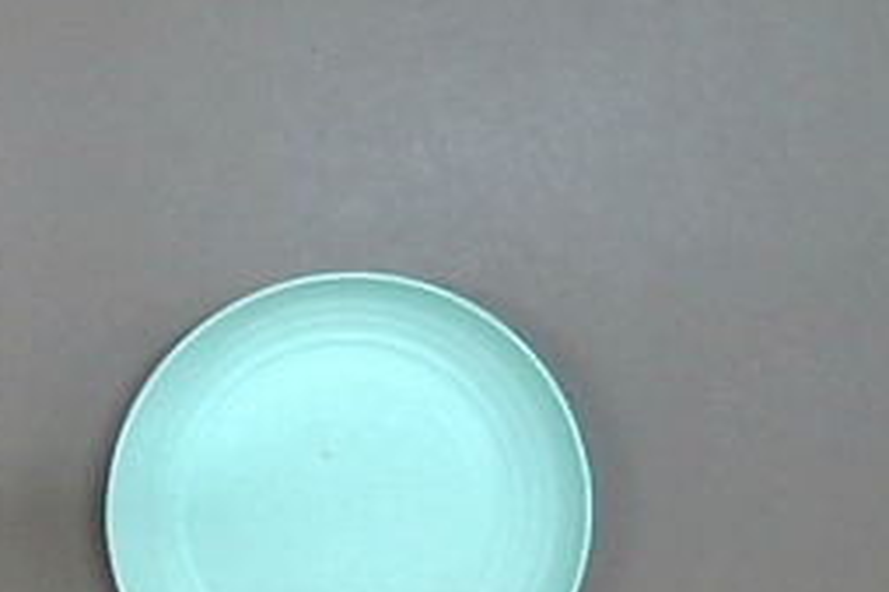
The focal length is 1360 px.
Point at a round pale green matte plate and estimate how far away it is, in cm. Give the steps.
Location: (351, 467)
Endpoints: (106, 513), (589, 513)
Size in pixels = 589 - 106 = 483 px
Physical size ≈ 22.3 cm
Depth = focal length * physical size / size in pixels = 1360 * 22.3 / 483 = 62.8 cm
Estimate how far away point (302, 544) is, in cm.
64.2
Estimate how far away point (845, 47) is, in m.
0.621
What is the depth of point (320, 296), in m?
0.620
